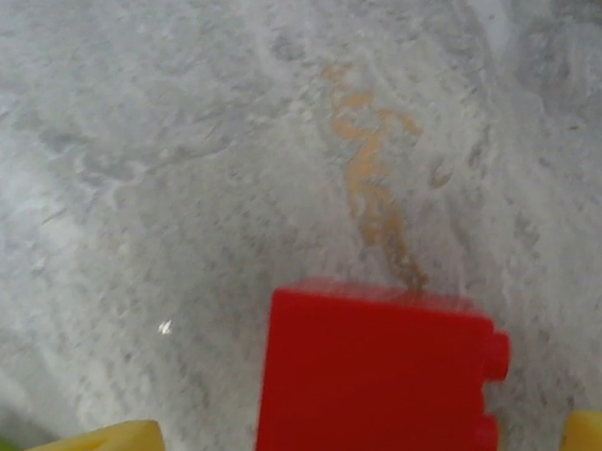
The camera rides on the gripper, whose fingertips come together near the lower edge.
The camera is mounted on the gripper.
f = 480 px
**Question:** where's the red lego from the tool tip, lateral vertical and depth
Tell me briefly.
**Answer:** 0.3 centimeters right, 1.7 centimeters up and 0.5 centimeters back, gripper frame.

